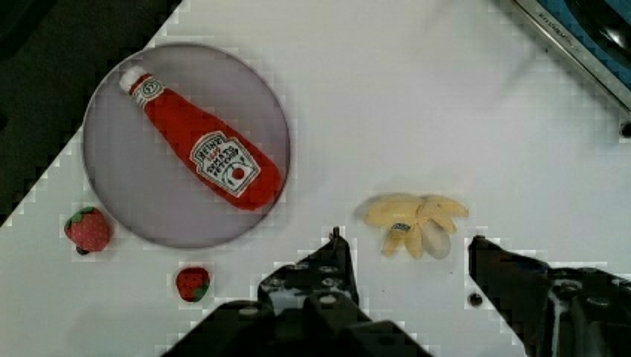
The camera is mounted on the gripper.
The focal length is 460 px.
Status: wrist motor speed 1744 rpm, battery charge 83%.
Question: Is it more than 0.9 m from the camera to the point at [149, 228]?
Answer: No.

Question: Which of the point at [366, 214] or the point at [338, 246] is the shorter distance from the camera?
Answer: The point at [338, 246].

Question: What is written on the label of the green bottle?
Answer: The bottle is red; its label reads Heinz.

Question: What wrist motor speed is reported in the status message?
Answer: 1744 rpm

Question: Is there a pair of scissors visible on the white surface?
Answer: No, there are no scissors visible on the white surface.

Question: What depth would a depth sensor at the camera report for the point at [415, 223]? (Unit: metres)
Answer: Around 0.566 m.

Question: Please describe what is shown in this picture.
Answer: A robot gripper is positioned above a white surface that holds a round plate with a red Heinz ketchup bottle on it, two strawberry-like items, and a pale yellow object with finger-like segments.

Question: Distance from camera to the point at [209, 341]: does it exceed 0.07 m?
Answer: Yes.

